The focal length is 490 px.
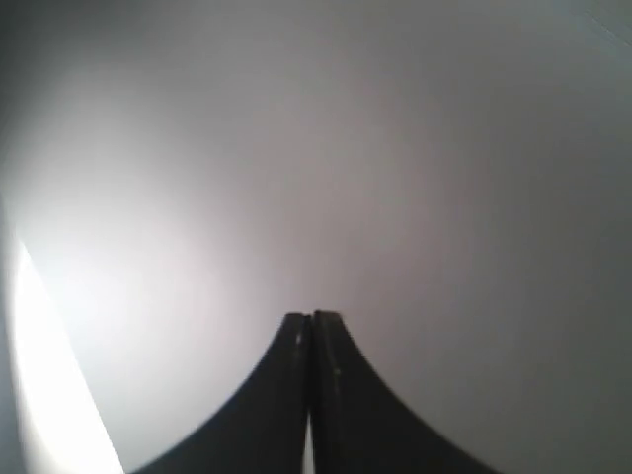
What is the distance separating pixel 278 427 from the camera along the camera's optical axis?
0.230ft

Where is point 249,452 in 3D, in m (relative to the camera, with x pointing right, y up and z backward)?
(-0.008, -0.030, -0.063)

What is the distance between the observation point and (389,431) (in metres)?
0.069

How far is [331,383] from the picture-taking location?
8.3 centimetres

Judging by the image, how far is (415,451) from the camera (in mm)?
64

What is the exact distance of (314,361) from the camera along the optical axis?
0.310 feet

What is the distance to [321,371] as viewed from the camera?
9.0 centimetres

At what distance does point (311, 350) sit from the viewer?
0.318 ft

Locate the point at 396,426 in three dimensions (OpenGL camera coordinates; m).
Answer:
(0.012, -0.030, -0.070)

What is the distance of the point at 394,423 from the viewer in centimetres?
7.1

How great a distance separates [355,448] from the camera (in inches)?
2.51

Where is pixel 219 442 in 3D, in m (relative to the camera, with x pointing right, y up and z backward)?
(-0.013, -0.030, -0.065)
